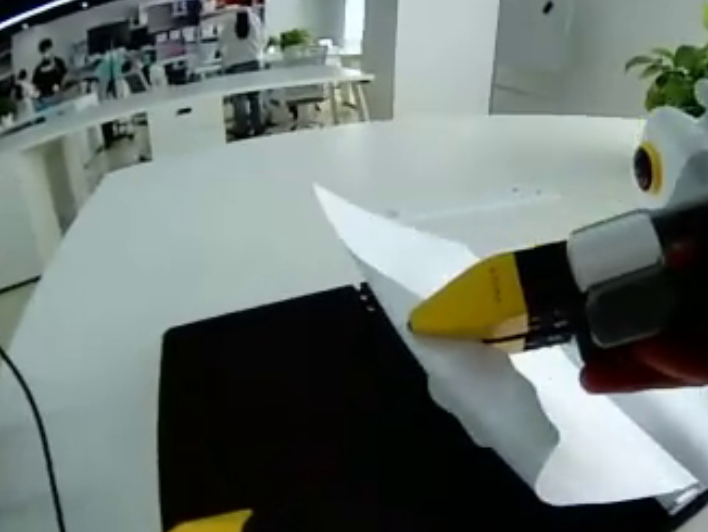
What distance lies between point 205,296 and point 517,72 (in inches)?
142.40

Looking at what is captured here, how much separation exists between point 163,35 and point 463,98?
134.77 inches

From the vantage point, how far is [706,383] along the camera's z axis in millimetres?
136

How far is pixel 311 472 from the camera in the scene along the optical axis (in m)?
0.25

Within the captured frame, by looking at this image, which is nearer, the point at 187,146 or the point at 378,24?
the point at 187,146

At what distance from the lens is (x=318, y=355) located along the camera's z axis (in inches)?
13.65

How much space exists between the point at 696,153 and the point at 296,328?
12.30 inches

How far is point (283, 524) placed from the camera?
8.69 inches

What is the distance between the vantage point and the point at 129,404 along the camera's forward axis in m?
0.31

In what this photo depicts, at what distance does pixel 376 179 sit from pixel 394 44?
2299 millimetres

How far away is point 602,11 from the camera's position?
8.026 feet

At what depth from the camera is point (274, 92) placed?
4.08m

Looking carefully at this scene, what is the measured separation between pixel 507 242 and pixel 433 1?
8.636 ft

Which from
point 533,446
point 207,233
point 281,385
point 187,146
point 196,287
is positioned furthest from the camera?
point 187,146

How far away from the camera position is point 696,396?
24.3cm

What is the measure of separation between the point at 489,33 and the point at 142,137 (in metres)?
3.80

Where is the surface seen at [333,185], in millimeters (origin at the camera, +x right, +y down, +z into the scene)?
(-34, -120, 688)

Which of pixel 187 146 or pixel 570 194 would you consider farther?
pixel 187 146

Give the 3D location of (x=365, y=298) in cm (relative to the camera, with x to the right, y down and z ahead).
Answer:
(1.0, 2.9, 40.8)

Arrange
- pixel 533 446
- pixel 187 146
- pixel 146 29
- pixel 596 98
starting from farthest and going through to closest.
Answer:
pixel 146 29, pixel 596 98, pixel 187 146, pixel 533 446

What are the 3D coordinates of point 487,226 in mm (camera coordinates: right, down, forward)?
(157, -48, 528)

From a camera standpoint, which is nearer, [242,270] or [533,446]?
[533,446]

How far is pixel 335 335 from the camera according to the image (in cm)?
36.5
